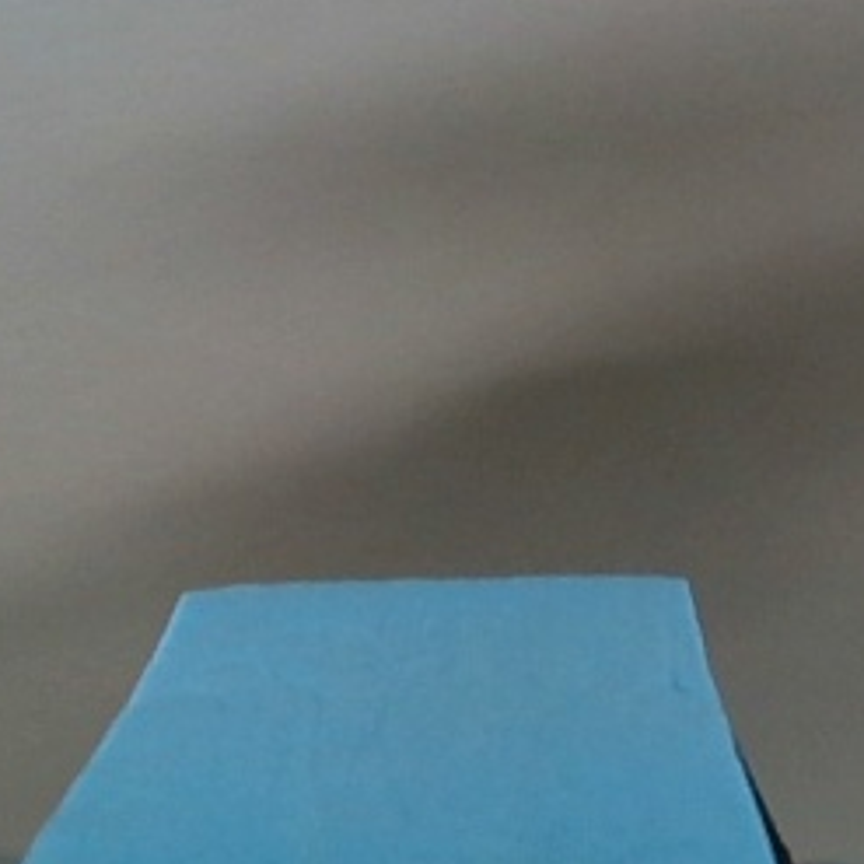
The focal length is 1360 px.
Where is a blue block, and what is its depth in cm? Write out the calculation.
Pixel: (397, 834)
Endpoints: (40, 836), (764, 836)
Size in the image = 764 - 40 = 724 px
Real size ≈ 6.2 cm
Depth = focal length * real size / size in the image = 1360 * 6.2 / 724 = 11.6 cm
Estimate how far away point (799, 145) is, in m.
0.291
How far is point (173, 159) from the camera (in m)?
0.277
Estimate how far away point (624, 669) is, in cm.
14.5
